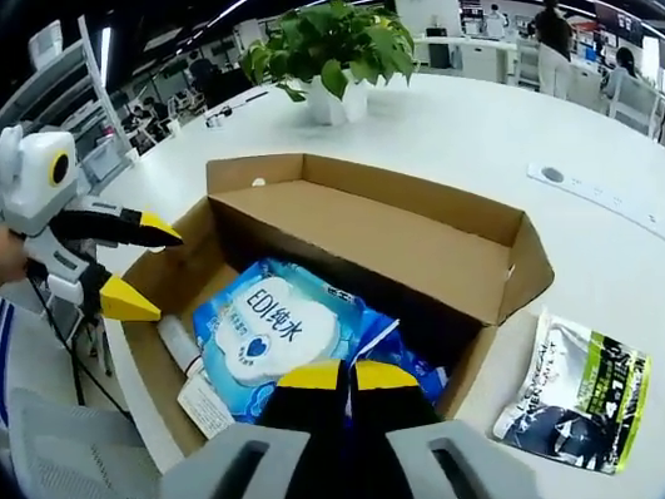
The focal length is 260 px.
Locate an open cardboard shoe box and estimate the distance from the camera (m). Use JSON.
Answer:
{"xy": [358, 238], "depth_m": 0.196}

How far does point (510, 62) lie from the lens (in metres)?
1.891

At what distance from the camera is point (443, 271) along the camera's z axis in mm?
159

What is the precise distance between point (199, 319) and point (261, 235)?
0.306 ft

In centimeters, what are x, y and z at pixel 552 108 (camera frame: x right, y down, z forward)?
(59.9, -38.7, 45.4)

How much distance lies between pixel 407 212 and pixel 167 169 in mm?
783

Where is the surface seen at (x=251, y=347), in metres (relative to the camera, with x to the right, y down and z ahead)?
(-0.052, 0.062, 0.154)

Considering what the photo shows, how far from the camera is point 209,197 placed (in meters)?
0.264

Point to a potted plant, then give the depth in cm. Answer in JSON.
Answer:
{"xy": [321, 54], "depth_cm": 39.6}

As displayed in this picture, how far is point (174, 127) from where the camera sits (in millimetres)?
1083

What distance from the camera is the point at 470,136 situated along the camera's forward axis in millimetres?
405

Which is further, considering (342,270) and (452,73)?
(452,73)

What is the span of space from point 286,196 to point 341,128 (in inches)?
12.84

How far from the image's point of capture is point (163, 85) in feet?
13.881

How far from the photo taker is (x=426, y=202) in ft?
0.867

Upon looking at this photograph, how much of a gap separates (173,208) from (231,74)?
2843mm

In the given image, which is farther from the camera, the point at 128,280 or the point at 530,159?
the point at 530,159

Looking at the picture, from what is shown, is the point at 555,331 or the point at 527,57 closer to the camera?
the point at 555,331

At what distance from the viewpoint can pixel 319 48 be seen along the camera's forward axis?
15.16 inches
